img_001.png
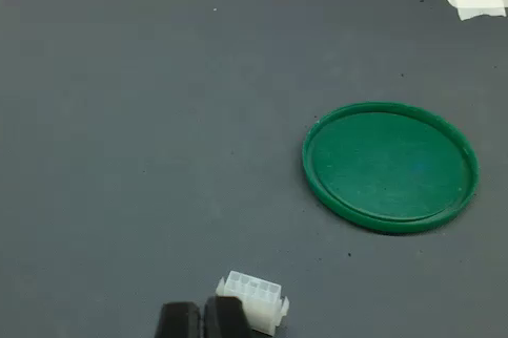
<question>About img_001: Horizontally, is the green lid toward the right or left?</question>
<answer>Right</answer>
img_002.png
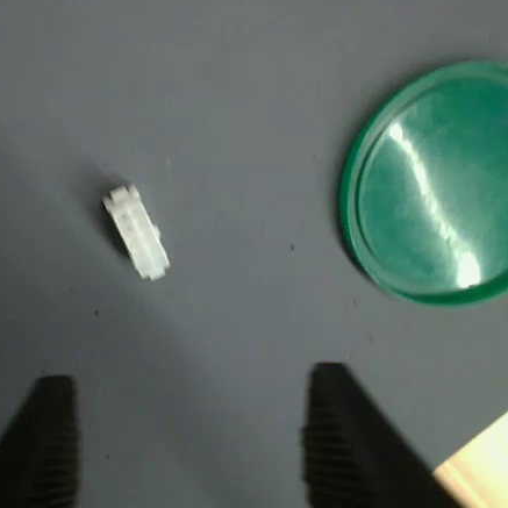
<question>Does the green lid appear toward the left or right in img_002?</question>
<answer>Right</answer>
